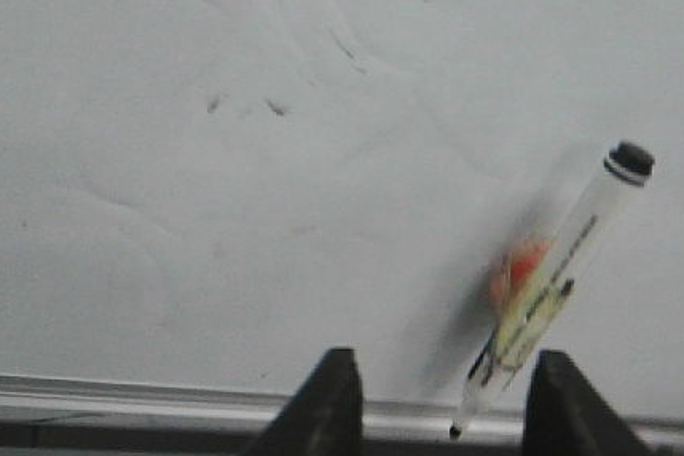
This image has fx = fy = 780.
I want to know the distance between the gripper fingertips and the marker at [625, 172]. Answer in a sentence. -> The distance from the fingertips to the marker at [625, 172] is 14.9 cm.
